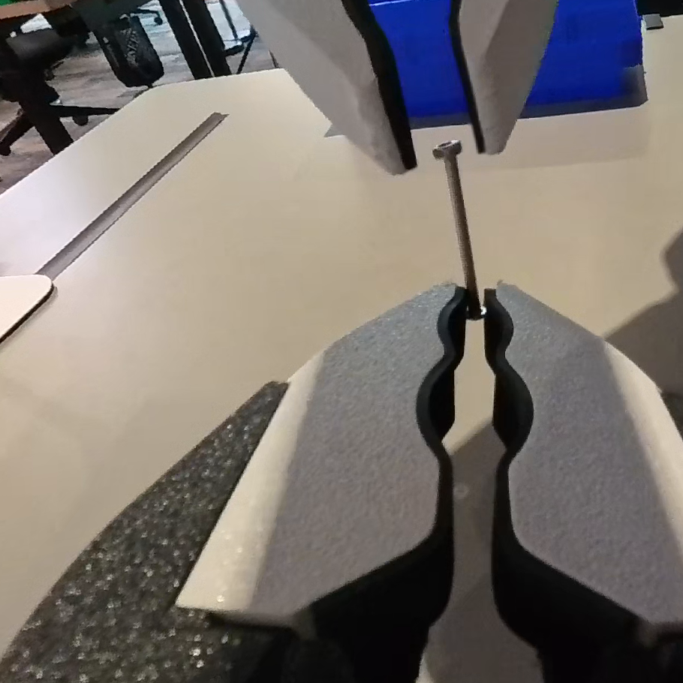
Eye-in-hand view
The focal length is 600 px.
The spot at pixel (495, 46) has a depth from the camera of 99 mm.
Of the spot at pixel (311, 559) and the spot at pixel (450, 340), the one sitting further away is the spot at pixel (450, 340).
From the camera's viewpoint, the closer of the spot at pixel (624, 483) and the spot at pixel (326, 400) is the spot at pixel (624, 483).
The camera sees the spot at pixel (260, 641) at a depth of 65 mm.
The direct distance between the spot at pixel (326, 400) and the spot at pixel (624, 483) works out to 45 mm.
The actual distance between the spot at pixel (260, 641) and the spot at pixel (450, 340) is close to 59 mm.
